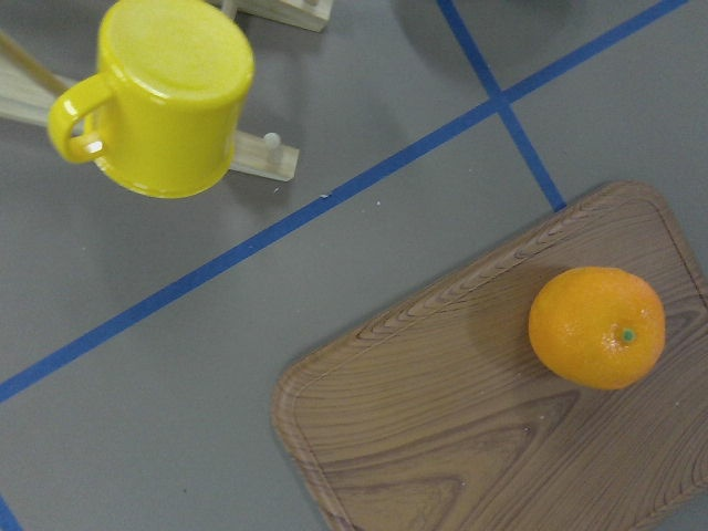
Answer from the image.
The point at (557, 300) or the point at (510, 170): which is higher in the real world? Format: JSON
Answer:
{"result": "point at (557, 300)"}
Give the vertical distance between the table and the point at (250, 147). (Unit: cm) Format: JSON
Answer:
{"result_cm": 2.5}
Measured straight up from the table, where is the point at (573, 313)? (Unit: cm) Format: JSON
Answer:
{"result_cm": 6.0}
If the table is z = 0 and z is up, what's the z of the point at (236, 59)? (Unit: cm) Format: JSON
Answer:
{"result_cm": 9.7}
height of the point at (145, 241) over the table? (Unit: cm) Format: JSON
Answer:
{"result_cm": 0.0}
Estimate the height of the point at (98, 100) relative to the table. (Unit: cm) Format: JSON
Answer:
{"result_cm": 10.7}
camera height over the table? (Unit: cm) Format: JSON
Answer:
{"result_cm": 33.4}
